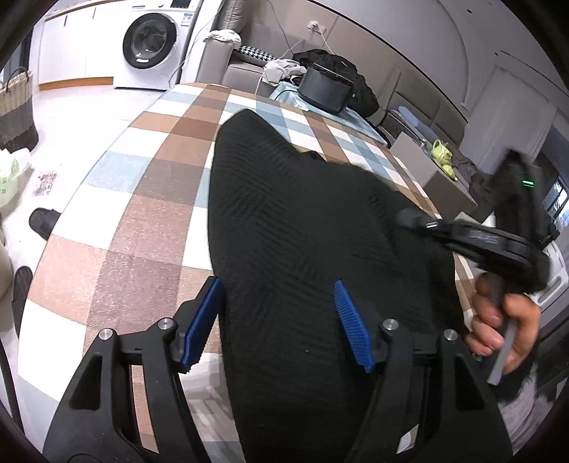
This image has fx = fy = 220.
estimated depth of the surface at column 406, row 120: 237.3 cm
viewer distance to the surface at column 432, row 210: 47.7 cm
the surface at column 134, row 259 → the surface at column 196, row 63 length: 181.9 cm
the surface at column 335, row 207 depth: 22.3 cm
3D dist the surface at column 432, row 210 to the surface at column 454, row 134: 432.9 cm
nearest to cam (the surface at column 134, row 259|the surface at column 196, row 63): the surface at column 134, row 259
